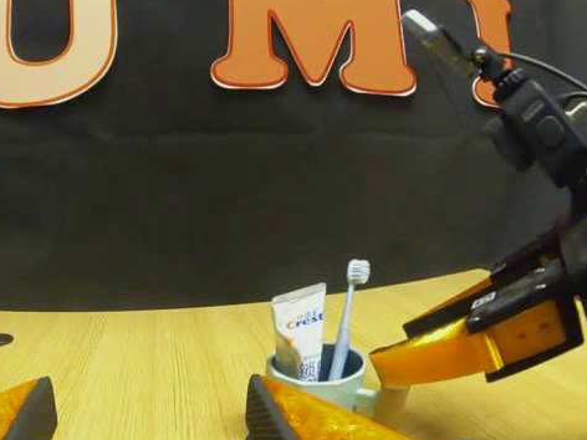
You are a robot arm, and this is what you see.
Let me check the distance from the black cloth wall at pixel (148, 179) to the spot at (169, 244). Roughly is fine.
Straight line: 0.13 metres.
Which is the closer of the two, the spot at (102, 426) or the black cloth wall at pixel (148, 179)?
The spot at (102, 426) is the nearer one.
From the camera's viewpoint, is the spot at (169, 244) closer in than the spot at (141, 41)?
No
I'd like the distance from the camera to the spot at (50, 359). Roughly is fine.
That's 0.45 metres.
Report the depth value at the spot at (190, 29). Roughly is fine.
Roughly 0.52 metres from the viewpoint.
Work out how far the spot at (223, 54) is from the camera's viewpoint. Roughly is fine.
Roughly 0.55 metres from the viewpoint.
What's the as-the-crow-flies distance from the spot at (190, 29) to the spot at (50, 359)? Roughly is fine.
Best guess: 0.60 metres.
